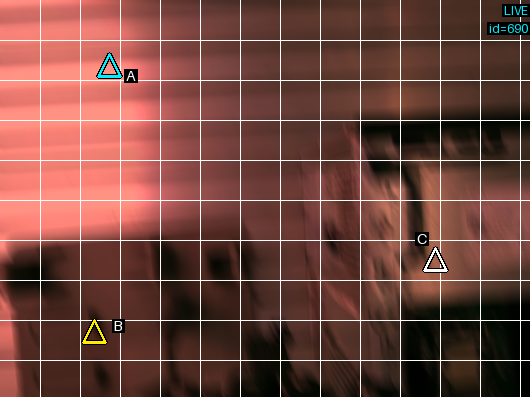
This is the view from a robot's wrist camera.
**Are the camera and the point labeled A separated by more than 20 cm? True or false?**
True.

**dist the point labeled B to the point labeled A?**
24.7 cm

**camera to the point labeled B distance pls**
It's roughly 36.0 cm from the lens.

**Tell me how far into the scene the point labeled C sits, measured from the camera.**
23.1 cm from the camera.

